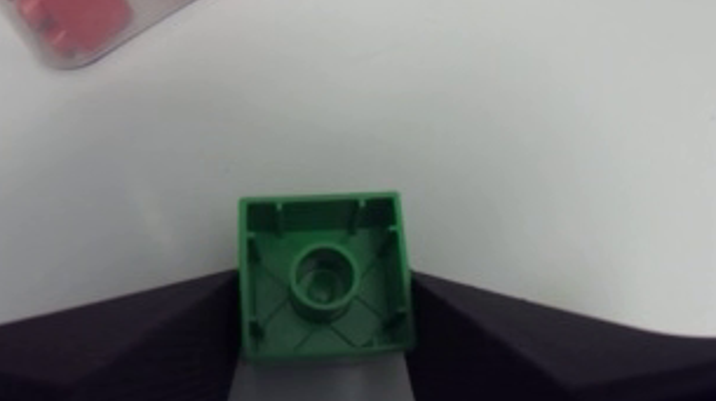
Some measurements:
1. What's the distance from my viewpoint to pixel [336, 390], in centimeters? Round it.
11
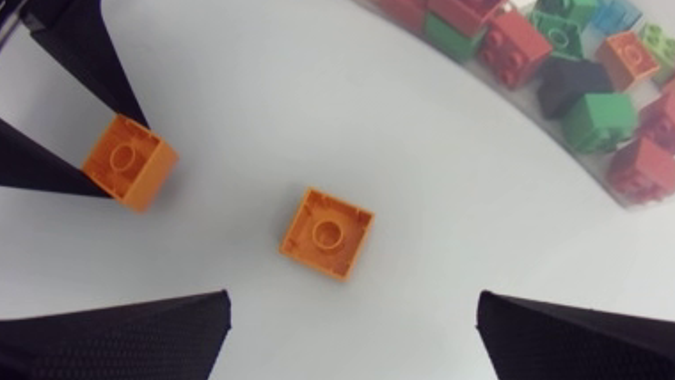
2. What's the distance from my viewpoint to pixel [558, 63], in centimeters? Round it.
15
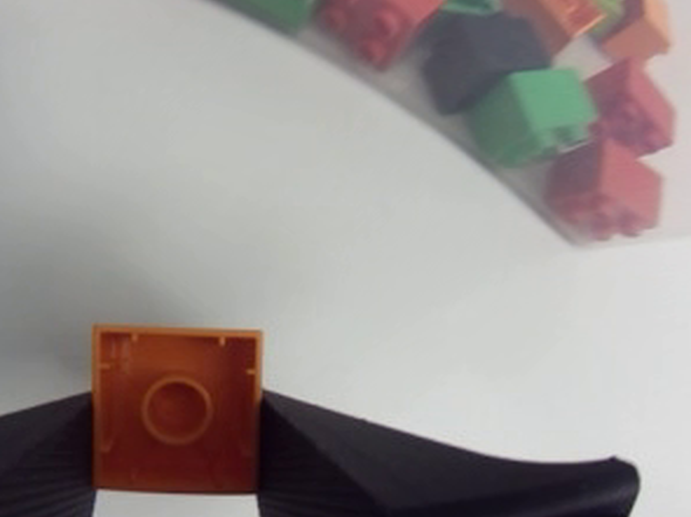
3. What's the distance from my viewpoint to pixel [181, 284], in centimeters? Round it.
14
